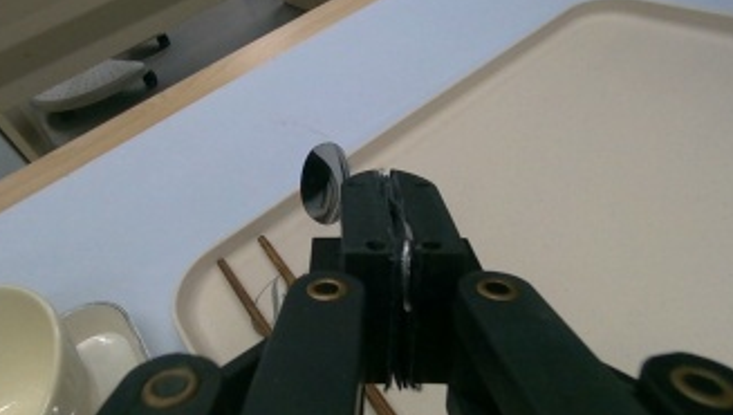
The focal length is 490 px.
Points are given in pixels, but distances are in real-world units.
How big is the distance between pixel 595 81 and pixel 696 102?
0.184 ft

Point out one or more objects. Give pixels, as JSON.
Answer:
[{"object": "slim metal spoon", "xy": [323, 182]}]

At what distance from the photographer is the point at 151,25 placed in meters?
1.30

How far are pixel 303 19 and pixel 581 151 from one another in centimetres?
36.0

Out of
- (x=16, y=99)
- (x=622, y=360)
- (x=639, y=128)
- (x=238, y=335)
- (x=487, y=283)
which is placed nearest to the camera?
(x=487, y=283)

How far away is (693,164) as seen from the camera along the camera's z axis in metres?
0.26

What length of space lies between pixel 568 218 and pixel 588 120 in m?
0.08

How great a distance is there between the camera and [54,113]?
1687 millimetres

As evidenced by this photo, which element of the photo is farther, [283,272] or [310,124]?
[310,124]

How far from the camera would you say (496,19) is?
0.41m

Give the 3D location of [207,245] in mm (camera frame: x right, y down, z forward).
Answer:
(-95, 23, 284)

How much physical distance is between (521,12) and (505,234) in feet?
0.79

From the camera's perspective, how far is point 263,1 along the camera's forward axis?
2064 mm

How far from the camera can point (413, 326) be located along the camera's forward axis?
8.4cm

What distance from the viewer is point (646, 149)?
27.0 cm

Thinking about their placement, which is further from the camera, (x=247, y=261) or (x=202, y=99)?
(x=202, y=99)

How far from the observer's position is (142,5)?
1.26 metres

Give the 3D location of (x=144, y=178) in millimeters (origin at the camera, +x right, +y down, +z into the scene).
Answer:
(-162, -21, 344)
